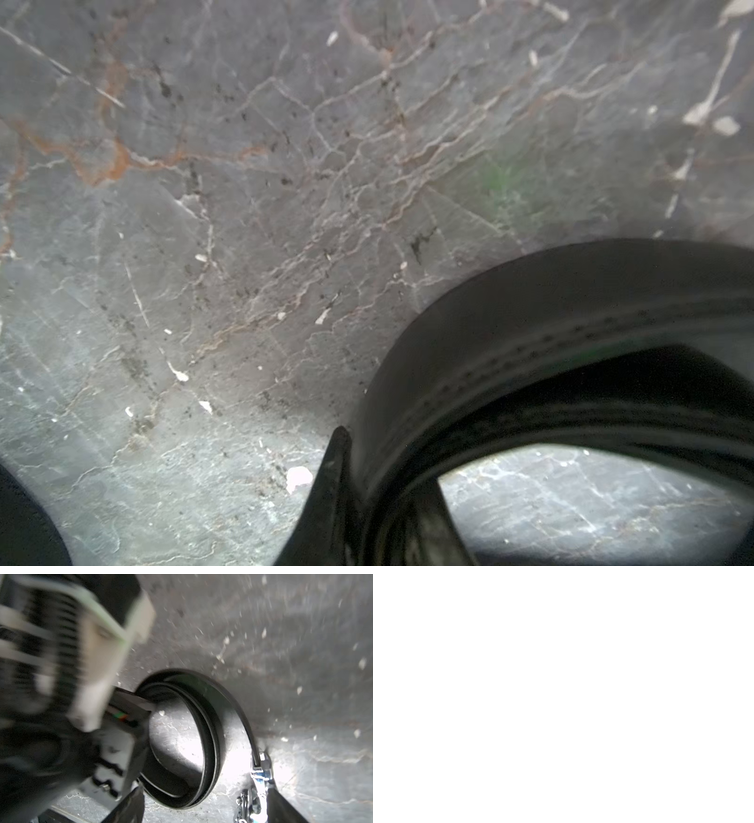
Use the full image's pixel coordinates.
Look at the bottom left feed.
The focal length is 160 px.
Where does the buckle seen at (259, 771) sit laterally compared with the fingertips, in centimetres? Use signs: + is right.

5.0

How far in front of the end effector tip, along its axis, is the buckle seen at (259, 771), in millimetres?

51

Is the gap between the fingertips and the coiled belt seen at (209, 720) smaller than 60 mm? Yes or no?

no

